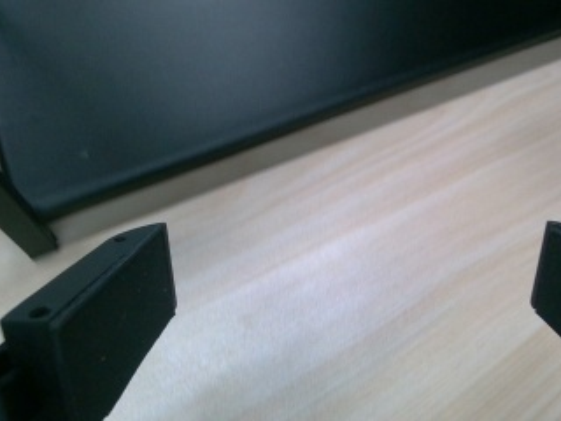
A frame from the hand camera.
Report the depth value at the spot at (333, 395).
14.0 cm.

Please estimate how far the spot at (333, 395) lies from the spot at (381, 379).
2.0 cm.

From where this photo was taken, how far away is the spot at (411, 393)?
14.1 cm.

please estimate depth for the spot at (381, 379)
14.4 cm.

the camera and the spot at (286, 397) more than 20 cm apart?
No.

Please compute the straight-line distance between the spot at (411, 393) and the spot at (286, 397).
4.8 cm.

